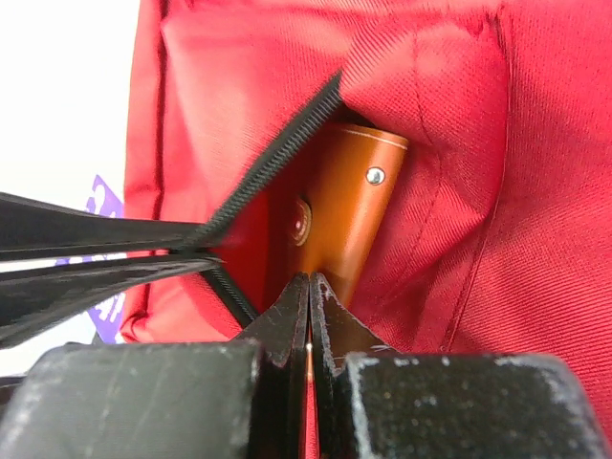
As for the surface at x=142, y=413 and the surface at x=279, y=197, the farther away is the surface at x=279, y=197.
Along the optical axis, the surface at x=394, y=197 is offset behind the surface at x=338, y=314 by 5.6 cm.
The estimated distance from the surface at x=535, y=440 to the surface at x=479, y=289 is 14.5 cm.
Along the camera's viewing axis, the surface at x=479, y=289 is 16.3 cm out.
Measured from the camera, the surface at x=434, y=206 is 14.7 cm away.
